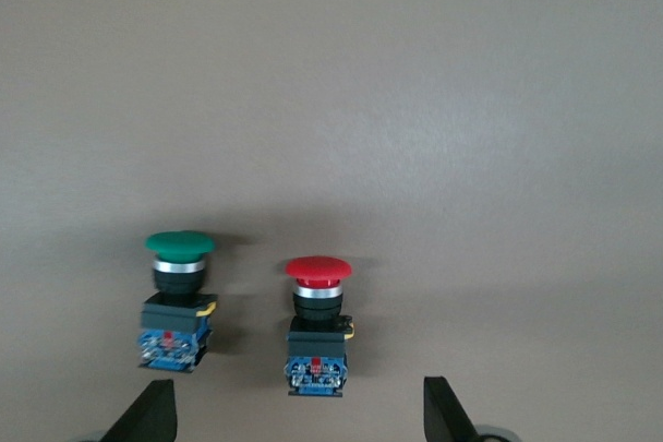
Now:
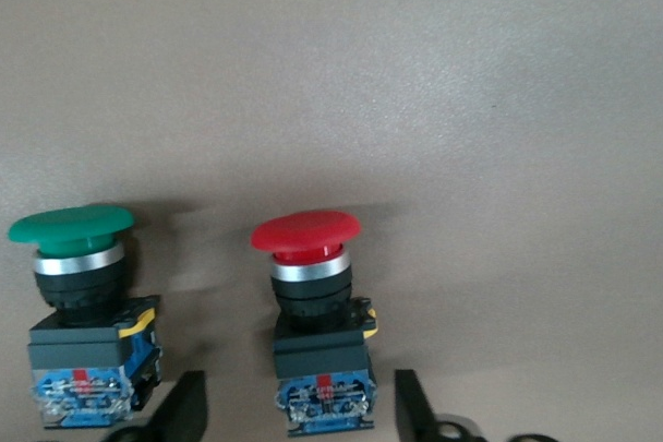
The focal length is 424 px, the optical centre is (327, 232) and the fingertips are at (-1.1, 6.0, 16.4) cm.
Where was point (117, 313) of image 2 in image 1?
[194, 301]
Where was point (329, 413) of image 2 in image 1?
[316, 382]
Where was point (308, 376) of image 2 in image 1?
[306, 357]
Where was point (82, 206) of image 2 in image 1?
[182, 231]
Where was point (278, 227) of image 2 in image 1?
[303, 263]
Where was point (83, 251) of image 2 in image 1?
[184, 261]
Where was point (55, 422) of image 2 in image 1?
[145, 364]
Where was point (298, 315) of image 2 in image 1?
[306, 319]
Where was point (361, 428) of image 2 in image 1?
[334, 395]
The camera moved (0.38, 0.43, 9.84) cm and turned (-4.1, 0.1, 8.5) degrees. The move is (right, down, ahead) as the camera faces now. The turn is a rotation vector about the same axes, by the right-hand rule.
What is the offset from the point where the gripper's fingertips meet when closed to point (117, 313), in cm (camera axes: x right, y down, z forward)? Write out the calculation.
Same point in image 1: (194, 301)
Lens distortion: small
Corrected for the turn = (194, 301) rotated by (4.1, -0.1, -8.5) degrees = (204, 289)
Disparity in x = 204 - 117 = 87 px
Pixels from centre = 204 - 327 = -123 px
Depth = (focal length * move right - pixels from centre * move ahead) / disparity = (424 * 0.38 - (-123) * 9.84) / 87 = (161.12 - (-1210.32)) / 87 = 1371.44 / 87 = 15.8 cm
Right of the camera ~ -8.0 cm
Down from the camera ~ 3.1 cm
Offset = (right, down, depth) - fingertips = (-8.0, 3.1, 15.8) - (-1.1, 6.0, 16.4) = (-6.9, -2.9, -0.6) cm
Between the fingers? no
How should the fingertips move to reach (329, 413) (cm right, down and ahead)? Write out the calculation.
Same point in image 1: (316, 382)
Lens distortion: small
Corrected for the turn = (316, 382) rotated by (4.1, -0.1, -8.5) degrees = (335, 349)
Disparity in y = 349 - 413 = -64 px
Pixels from centre = 349 - 232 = 117 px
Depth = (focal length * move down - pixels from centre * move ahead) / disparity = (424 * 0.43 - 117 * 9.84) / (-64) = (182.32 - 1151.28) / (-64) = -968.96 / (-64) = 15.1 cm
Right of the camera = (x - centre x) * depth / focal length = (329 - 327) * 15.1 / 424 = 0.1 cm
Down from the camera = (y - centre y) * depth / focal length = (413 - 232) * 15.1 / 424 = 6.4 cm
Offset = (right, down, depth) - fingertips = (0.1, 6.4, 15.1) - (-1.1, 6.0, 16.4) = (1.2, 0.4, -1.3) cm
Between the fingers? yes
